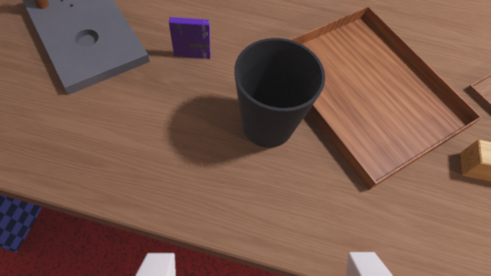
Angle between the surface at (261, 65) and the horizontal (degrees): 82
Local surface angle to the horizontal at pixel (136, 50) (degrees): 0
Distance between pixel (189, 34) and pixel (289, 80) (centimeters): 13
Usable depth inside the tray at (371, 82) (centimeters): 2
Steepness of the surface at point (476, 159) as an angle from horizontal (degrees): 88
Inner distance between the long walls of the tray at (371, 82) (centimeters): 16
